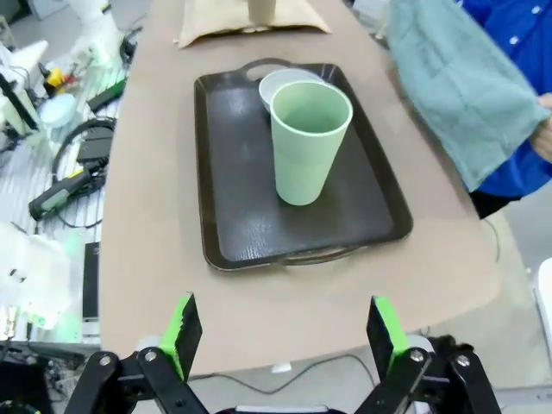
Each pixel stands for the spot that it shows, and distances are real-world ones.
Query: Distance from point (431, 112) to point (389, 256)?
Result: about 25.8 cm
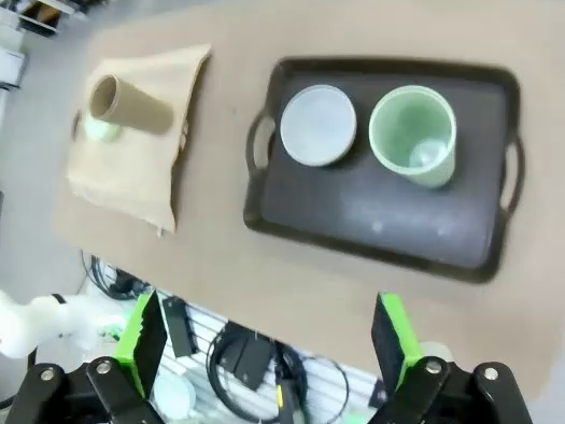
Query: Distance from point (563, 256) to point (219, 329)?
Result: about 68.6 cm
